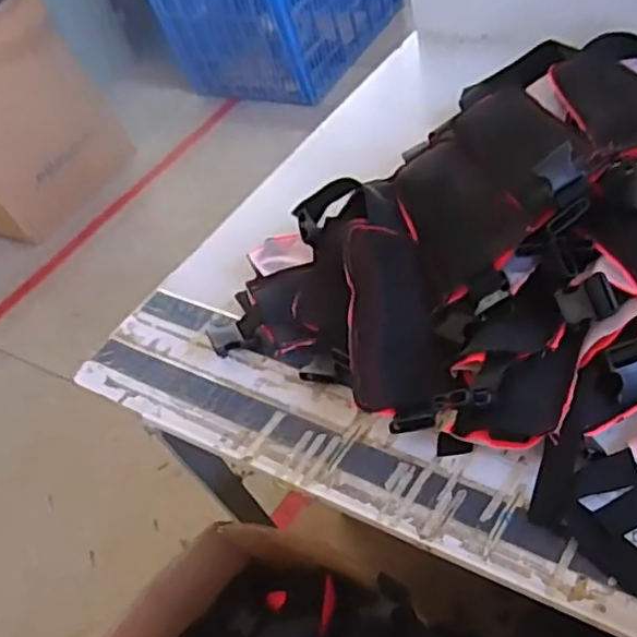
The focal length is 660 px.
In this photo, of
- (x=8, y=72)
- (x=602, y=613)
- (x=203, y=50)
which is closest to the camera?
(x=602, y=613)

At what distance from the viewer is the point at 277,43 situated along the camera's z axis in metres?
2.608

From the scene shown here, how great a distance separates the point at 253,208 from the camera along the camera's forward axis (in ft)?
3.447

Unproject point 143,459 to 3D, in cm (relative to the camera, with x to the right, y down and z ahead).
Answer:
(-43.0, 37.4, 176.8)

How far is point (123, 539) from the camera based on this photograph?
1638 millimetres

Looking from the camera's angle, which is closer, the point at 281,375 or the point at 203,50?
the point at 281,375

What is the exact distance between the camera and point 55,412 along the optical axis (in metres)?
1.984

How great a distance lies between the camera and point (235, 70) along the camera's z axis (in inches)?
110.02

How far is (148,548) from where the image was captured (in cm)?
159.4

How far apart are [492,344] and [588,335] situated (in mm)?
101

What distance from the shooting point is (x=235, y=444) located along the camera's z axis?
2.505ft

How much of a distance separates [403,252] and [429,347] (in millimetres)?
127

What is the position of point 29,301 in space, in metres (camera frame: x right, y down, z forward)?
(-0.852, -0.011, 2.339)

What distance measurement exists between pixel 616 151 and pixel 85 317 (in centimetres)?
177.4

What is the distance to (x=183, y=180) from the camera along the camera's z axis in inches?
95.97

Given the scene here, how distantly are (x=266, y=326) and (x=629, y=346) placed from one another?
0.427 m

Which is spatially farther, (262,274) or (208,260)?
(208,260)

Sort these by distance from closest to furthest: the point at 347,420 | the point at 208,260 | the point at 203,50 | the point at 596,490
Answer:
the point at 596,490 → the point at 347,420 → the point at 208,260 → the point at 203,50

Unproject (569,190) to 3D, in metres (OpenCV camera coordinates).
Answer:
(0.264, -0.131, 0.694)

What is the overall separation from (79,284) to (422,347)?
173.4 centimetres

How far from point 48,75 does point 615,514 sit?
96.00 inches

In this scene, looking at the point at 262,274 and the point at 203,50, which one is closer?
the point at 262,274

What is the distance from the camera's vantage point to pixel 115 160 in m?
2.710
